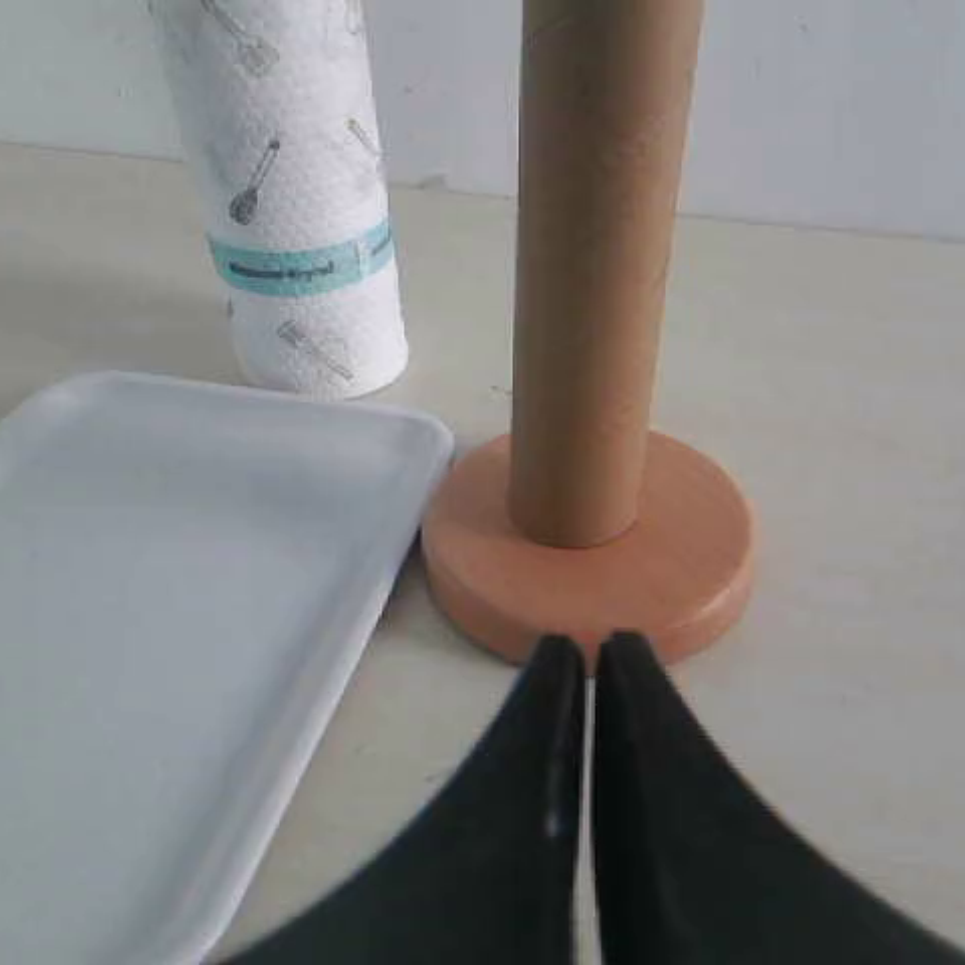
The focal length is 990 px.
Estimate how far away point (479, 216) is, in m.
0.660
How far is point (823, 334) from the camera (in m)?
0.543
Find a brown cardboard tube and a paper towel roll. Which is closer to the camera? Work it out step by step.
Brown cardboard tube: pixel (592, 260), depth ≈ 30.0 cm
Paper towel roll: pixel (290, 191), depth ≈ 40.7 cm
Depths: 30.0 < 40.7
Answer: brown cardboard tube
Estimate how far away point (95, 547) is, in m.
0.381
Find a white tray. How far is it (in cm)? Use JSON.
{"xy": [139, 604], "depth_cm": 35.9}
